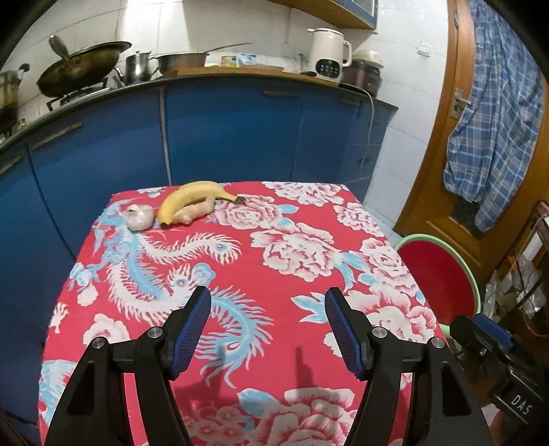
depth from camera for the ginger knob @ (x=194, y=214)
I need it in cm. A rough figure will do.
34 cm
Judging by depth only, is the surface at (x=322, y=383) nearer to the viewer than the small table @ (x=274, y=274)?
yes
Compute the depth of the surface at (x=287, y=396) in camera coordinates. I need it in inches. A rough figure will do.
6 in
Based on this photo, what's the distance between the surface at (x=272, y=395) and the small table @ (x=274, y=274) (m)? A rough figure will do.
0.15 m
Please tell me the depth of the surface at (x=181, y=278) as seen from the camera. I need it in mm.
257 mm
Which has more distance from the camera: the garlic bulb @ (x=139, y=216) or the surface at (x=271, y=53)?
the surface at (x=271, y=53)
